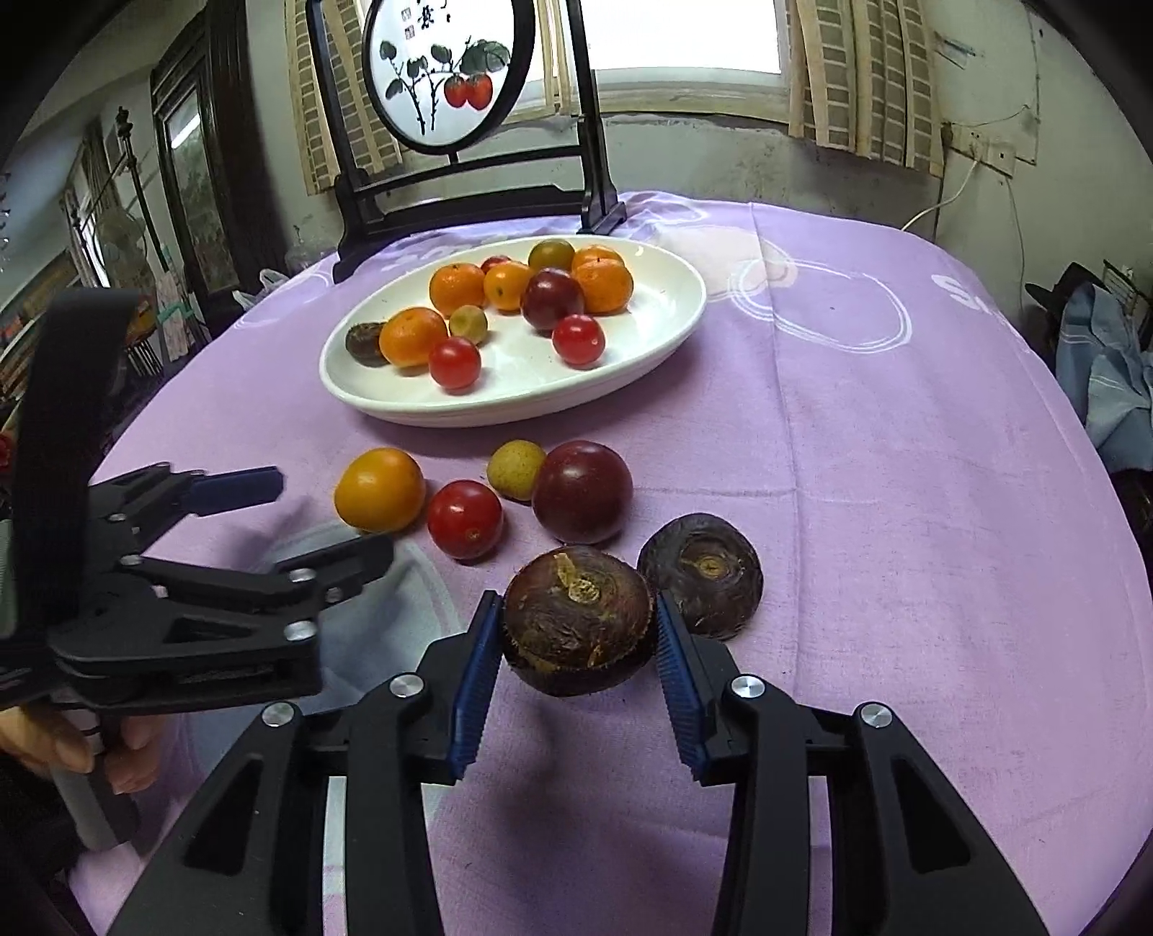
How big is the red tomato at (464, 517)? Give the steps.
True size: about 3.1 cm
Opposite edges: (464, 480), (464, 560)
Size in the image = 560 - 480 = 80 px
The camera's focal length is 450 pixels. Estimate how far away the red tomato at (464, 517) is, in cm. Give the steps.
Depth = focal length * true size / size in the image = 450 * 3.1 / 80 = 17.4 cm
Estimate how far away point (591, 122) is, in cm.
32.7
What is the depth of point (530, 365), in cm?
25.1
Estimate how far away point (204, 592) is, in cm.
8.8
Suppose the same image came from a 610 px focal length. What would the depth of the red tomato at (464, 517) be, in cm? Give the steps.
Depth = focal length * true size / size in the image = 610 * 3.1 / 80 = 23.6 cm
